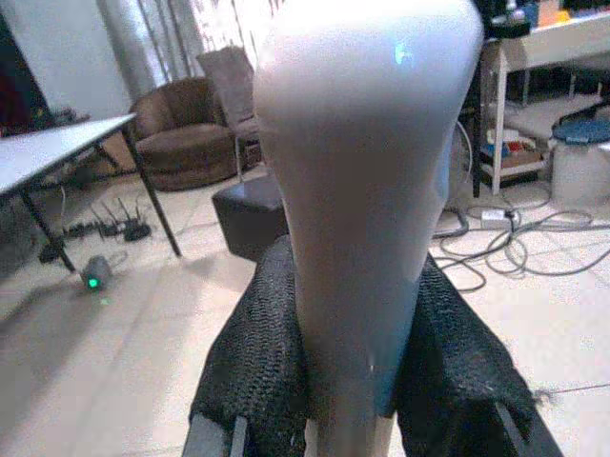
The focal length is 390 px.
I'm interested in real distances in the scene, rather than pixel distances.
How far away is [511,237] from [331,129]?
1506mm

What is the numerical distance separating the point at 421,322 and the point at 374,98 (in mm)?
37

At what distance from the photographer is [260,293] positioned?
6.8cm

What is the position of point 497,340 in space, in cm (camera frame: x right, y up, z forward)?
(3.2, -1.8, 6.5)

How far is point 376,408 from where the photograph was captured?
7.1cm

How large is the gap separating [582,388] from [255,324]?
1078mm

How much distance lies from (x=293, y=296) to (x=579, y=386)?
3.529 ft

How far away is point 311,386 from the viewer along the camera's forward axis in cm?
6.4

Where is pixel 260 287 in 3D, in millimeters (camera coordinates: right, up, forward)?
(-9, -10, 70)

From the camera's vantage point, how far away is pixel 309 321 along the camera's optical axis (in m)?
0.060

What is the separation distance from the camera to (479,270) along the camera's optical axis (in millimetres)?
1256

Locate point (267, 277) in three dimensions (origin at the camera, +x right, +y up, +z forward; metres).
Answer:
(-0.007, -0.009, 0.071)

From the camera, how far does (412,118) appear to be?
0.186 ft

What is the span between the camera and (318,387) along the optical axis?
0.212ft

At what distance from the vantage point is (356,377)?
63mm

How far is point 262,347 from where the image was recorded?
0.060m

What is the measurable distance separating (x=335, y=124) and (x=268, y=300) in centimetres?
3.1
